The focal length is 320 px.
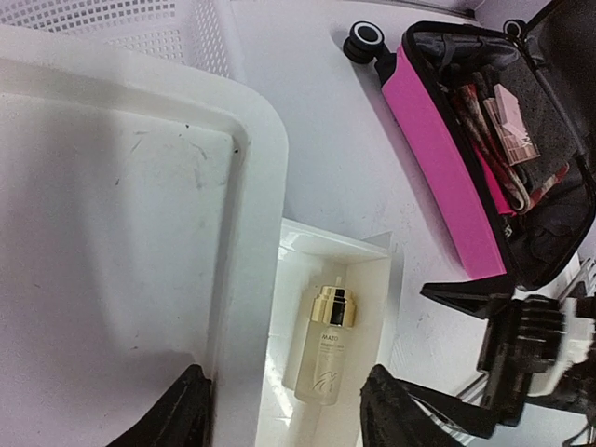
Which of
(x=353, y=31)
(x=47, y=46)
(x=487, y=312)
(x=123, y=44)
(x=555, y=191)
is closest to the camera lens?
(x=47, y=46)

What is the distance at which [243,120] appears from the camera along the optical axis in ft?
0.356

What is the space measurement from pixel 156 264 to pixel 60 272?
0.118 ft

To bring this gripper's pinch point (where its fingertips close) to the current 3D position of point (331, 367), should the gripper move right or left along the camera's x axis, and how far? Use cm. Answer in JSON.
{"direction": "right", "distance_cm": 3.7}

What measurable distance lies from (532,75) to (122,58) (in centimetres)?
65.0

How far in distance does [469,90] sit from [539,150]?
0.579ft

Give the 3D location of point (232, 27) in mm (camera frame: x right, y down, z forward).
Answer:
(-60, -198, 287)

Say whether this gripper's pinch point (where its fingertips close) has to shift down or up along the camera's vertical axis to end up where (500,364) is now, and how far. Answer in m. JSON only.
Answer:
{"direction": "down", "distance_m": 0.050}

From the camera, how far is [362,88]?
1.470 feet

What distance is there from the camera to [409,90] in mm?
384

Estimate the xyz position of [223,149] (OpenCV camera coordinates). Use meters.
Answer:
(-0.025, -0.026, 0.116)

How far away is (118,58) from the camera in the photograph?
0.290 feet

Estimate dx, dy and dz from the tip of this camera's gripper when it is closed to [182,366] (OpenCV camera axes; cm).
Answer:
(-3.6, -0.2, 0.3)

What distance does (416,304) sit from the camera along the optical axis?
39.7cm

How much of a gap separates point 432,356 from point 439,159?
0.888 feet

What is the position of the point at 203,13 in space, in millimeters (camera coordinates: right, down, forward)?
(-105, -246, 320)

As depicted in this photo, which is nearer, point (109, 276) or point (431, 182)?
point (109, 276)

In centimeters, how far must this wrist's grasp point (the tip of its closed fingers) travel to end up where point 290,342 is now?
19.8

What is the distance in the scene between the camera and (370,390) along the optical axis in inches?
3.49

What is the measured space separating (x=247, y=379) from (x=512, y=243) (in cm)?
47.8

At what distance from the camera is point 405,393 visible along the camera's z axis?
0.073 metres

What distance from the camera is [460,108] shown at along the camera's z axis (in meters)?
0.403

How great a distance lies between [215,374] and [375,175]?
1.219 feet

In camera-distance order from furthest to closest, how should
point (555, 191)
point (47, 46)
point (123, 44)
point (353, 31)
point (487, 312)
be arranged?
point (555, 191), point (353, 31), point (123, 44), point (487, 312), point (47, 46)

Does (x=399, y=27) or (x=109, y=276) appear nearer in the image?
(x=109, y=276)

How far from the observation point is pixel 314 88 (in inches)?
16.62

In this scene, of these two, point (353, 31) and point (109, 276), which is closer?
point (109, 276)
